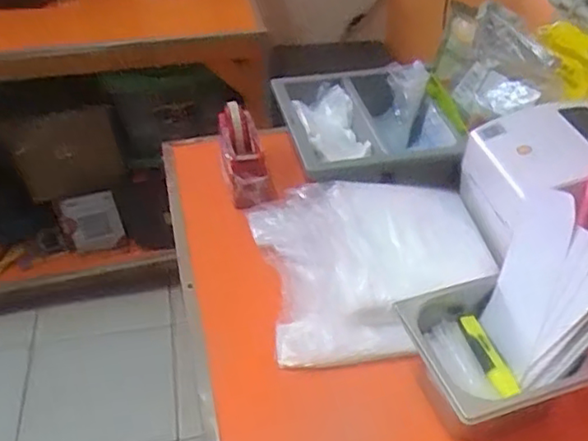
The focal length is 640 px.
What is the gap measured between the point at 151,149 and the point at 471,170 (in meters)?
1.292

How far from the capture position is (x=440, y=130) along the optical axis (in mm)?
1084

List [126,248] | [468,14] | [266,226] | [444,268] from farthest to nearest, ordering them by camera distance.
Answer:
1. [126,248]
2. [468,14]
3. [266,226]
4. [444,268]

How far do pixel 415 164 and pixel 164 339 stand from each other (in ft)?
3.799

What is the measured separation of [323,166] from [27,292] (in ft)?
4.819

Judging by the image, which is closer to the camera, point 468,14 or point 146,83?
point 468,14

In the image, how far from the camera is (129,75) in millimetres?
1800

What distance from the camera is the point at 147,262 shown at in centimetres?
207.9

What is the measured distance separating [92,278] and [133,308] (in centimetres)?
16.2

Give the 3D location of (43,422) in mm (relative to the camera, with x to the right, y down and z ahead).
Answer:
(-684, 554, 1775)

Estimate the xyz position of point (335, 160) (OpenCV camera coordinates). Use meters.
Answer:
(0.067, -0.098, 1.027)

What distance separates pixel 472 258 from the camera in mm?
774

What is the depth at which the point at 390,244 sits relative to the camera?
32.19 inches

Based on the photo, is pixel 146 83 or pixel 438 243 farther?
pixel 146 83

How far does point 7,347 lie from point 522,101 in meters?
1.629

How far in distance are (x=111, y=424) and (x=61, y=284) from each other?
553 millimetres

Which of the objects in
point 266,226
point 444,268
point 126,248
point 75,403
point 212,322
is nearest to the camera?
point 444,268

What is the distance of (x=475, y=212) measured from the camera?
909mm

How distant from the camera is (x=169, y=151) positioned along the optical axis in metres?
1.266

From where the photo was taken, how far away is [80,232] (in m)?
2.060

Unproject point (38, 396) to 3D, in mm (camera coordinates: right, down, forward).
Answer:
(-715, 494, 1814)

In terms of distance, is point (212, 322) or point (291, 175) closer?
point (291, 175)

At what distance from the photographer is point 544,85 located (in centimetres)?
100.0
